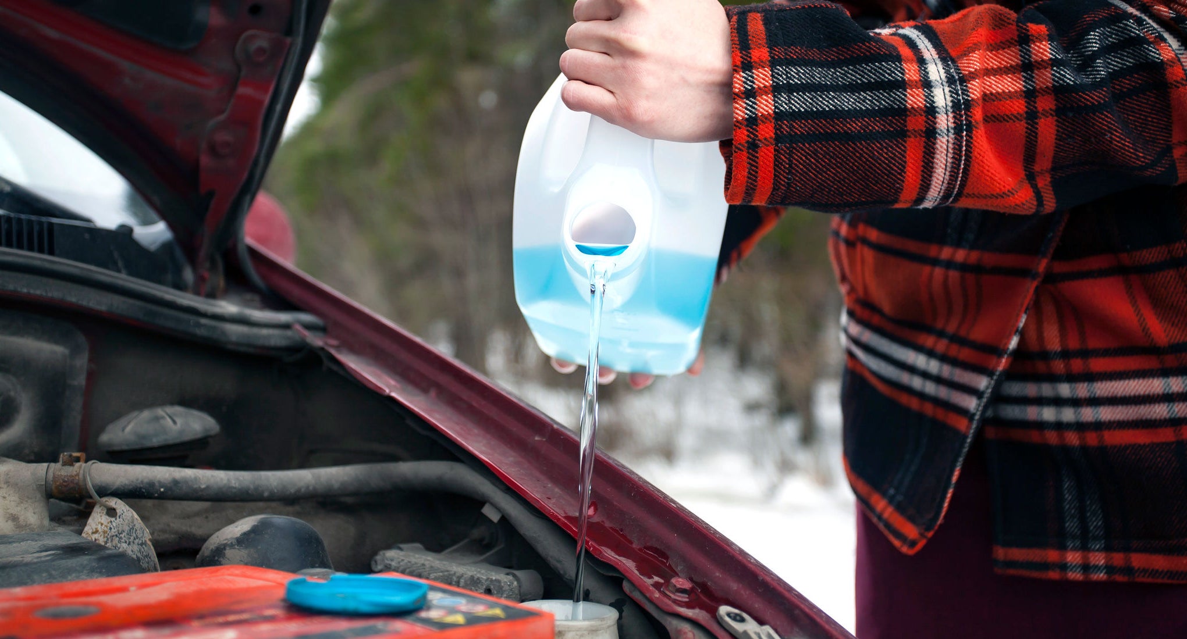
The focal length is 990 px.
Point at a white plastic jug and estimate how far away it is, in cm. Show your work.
Position in the image: (621, 228)
Opposite edges: (561, 76), (654, 372)
Size in the image = √((654 − 561)² + (372 − 76)²) = 310 px
True size ≈ 23.0 cm
Distance from the camera = focal length × true size ÷ size in the image = 990 × 23.0 ÷ 310 = 73.5 cm
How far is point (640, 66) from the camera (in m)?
0.53
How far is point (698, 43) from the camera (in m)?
0.53
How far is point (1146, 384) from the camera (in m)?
0.62
